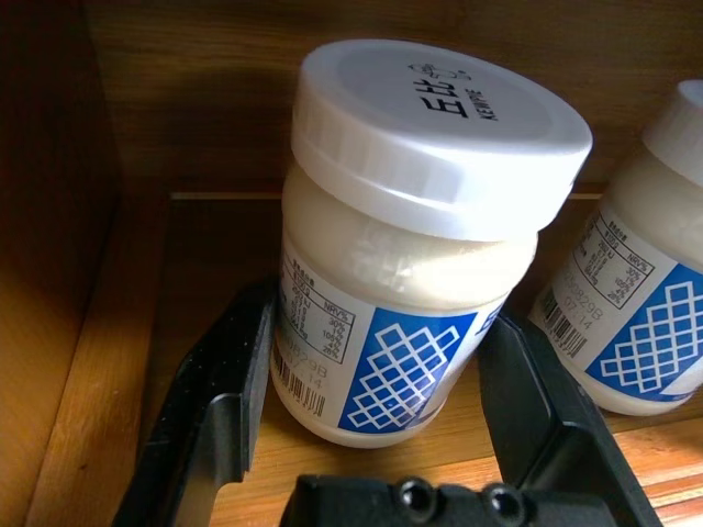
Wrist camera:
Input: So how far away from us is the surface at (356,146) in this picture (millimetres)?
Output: 62 mm
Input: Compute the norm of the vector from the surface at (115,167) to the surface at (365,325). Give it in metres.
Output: 0.151 m
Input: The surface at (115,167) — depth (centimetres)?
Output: 18.0 cm
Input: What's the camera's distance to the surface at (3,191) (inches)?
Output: 3.7 in
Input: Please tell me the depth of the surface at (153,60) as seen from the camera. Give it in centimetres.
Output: 16.3 cm
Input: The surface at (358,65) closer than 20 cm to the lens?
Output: yes
